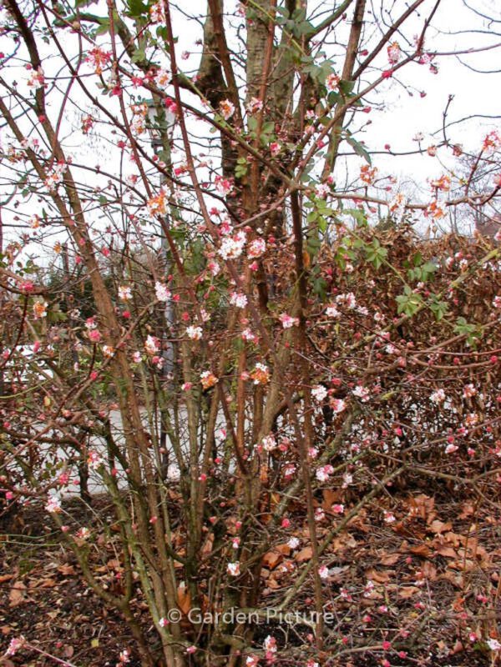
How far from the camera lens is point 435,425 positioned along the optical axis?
4.21 metres

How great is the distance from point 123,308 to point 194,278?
620 mm

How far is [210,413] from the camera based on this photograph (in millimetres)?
2471

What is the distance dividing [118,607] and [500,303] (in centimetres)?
223

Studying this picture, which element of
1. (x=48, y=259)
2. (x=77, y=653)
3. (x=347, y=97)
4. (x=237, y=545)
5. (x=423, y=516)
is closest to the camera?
(x=347, y=97)

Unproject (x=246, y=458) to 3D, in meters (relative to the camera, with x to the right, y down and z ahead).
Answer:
(-0.02, 0.52, 2.42)

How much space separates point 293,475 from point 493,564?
51.1 inches

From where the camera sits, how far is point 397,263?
13.4 ft

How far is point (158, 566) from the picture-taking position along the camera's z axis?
231 centimetres

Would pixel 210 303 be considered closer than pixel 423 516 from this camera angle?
Yes

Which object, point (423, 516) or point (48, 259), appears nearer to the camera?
point (48, 259)

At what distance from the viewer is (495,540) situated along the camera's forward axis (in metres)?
3.29

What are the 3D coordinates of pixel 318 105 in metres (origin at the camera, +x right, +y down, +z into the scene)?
(0.23, -0.77, 1.95)

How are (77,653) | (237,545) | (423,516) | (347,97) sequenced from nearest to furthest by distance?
(347,97)
(237,545)
(77,653)
(423,516)

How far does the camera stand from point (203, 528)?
2.66 meters

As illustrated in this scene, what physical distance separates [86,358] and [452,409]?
2.62 meters

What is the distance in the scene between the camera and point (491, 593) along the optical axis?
8.00ft

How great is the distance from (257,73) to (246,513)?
86.1 inches

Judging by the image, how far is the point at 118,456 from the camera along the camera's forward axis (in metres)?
2.35

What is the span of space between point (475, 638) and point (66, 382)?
2002 mm

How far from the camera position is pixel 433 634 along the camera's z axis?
2.62 meters

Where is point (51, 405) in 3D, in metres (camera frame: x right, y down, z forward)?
(-0.85, 0.31, 2.47)

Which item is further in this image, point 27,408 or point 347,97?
point 27,408
